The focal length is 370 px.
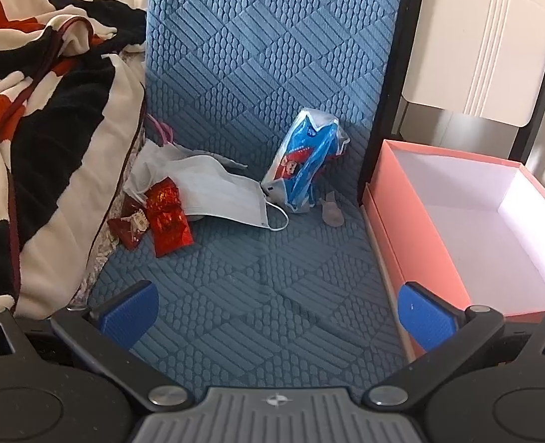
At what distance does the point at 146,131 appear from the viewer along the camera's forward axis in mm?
547

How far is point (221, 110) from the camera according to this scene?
1.800ft

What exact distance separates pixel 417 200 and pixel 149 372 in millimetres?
427

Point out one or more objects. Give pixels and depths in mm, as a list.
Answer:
- blue quilted mat (250, 284): 459 mm
- white face mask (220, 192): 509 mm
- empty salmon box (494, 234): 598 mm
- blue tissue pack (302, 162): 538 mm
- folded cream chair (484, 35): 479 mm

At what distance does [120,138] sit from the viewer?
45.6cm

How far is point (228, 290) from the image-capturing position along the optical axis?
445mm

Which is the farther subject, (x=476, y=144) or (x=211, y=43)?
(x=476, y=144)

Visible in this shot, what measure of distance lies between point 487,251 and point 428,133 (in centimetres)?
91.0

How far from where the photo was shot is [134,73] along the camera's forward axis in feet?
1.746

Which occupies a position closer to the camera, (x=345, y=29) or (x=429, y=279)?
(x=429, y=279)

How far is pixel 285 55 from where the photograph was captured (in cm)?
50.0

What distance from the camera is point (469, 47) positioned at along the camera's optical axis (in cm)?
49.1

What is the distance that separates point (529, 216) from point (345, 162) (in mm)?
366

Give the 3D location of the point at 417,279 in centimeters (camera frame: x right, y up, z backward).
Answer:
(17.3, -7.1, -41.9)

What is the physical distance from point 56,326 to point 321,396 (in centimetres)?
6.7

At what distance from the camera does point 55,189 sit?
1.063ft

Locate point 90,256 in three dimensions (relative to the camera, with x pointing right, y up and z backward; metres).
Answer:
(-0.215, -0.043, -0.404)
